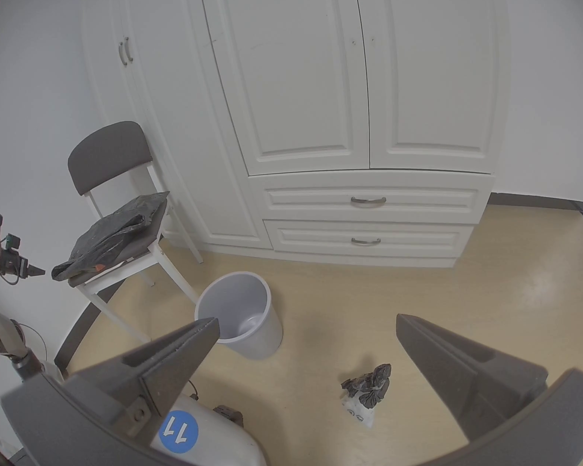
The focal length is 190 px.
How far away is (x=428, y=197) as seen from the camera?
1.610 feet

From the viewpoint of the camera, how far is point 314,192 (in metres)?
0.61

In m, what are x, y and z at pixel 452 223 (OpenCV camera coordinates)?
(0.535, -0.028, 0.515)

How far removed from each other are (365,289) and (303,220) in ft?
1.20

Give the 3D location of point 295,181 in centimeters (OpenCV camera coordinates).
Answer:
(1.3, -16.5, 60.1)

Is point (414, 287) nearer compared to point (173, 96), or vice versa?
point (173, 96)

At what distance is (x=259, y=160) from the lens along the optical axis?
596 millimetres

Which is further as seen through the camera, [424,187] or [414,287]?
[414,287]

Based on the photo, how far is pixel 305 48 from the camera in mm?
348

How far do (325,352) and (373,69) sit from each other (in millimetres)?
816

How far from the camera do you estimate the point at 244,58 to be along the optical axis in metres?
0.39

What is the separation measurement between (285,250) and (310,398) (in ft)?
1.90

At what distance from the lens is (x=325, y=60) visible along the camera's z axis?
1.171 ft

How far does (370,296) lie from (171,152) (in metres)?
0.97

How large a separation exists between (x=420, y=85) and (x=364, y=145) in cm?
21.4

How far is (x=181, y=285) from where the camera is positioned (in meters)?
0.61

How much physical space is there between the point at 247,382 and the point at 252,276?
1.177ft

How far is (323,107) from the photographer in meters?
0.44

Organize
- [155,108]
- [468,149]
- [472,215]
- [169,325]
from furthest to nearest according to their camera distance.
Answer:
[169,325]
[155,108]
[472,215]
[468,149]

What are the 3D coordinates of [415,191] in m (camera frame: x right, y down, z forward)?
(0.368, -0.122, 0.495)

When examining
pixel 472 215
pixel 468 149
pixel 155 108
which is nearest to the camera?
pixel 468 149

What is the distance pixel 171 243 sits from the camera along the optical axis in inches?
45.80

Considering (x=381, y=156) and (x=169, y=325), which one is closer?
(x=381, y=156)
